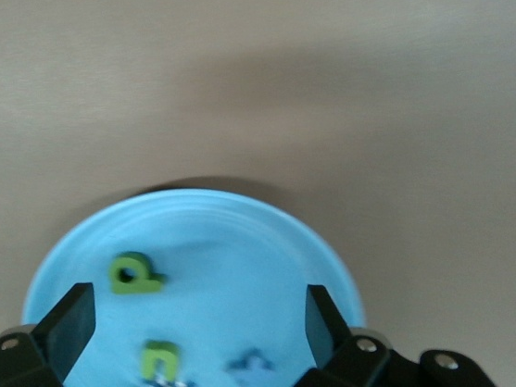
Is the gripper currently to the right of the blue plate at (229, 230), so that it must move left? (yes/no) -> No
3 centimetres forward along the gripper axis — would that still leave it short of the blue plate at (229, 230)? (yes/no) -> Yes
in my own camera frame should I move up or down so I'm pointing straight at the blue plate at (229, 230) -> up
